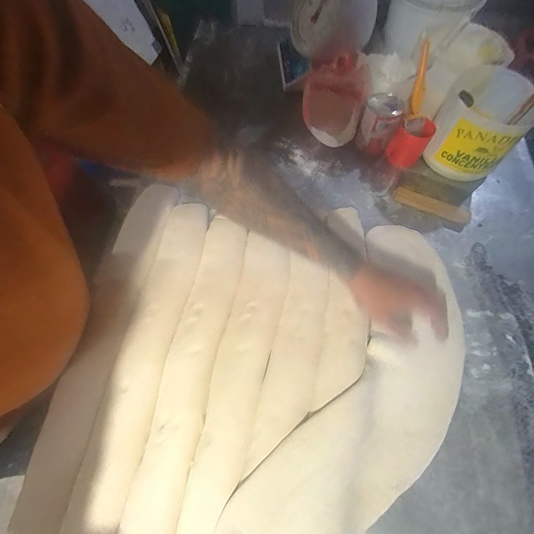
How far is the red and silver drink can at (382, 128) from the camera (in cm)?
62.0
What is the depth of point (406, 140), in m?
0.578
